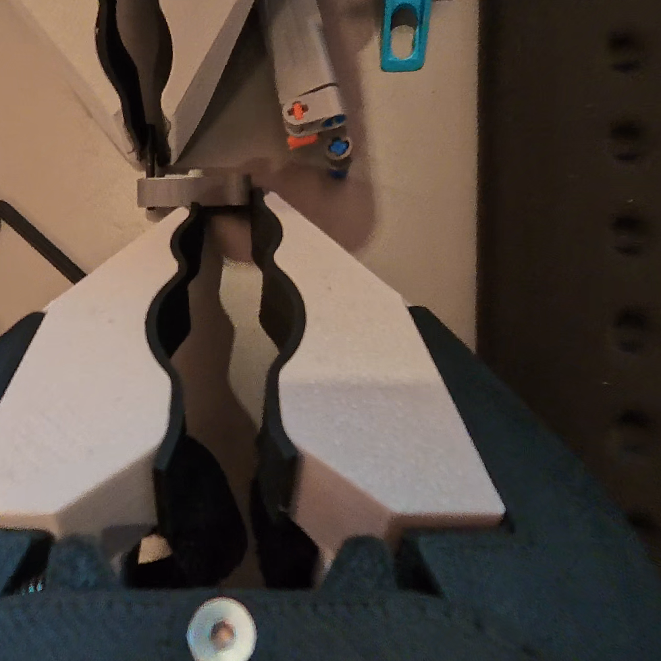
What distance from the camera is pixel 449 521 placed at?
7.0 cm

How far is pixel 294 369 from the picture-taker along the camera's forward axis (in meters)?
0.08

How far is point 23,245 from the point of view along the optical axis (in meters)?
0.14

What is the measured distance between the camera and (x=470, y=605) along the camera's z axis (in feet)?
0.21

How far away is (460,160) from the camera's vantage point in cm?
15.4

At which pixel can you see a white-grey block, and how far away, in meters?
(308, 59), 0.129 meters

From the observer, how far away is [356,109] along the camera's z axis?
0.15 meters

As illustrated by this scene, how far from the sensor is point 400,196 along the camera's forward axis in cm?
15.3

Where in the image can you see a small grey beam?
(192, 189)

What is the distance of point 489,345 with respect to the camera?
14.9cm
